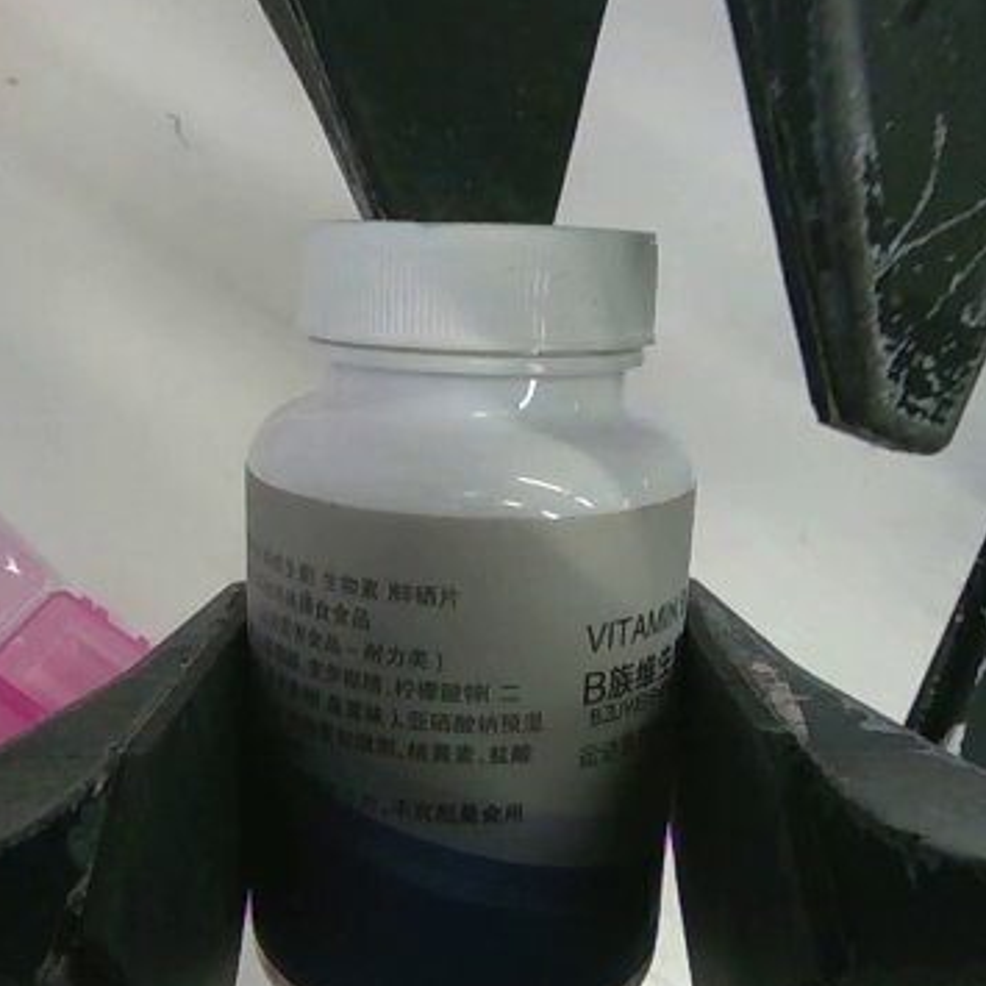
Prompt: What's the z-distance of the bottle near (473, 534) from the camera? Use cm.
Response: Approximately 10.0 centimetres

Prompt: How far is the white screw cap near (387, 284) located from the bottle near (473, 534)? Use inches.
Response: Approximately 1.0 inches

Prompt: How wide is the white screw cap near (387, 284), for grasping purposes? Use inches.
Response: Approximately 0.5 inches

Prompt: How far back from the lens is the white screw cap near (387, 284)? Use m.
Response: Approximately 0.104 metres

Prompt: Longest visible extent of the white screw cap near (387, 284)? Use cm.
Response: Approximately 3.6 centimetres

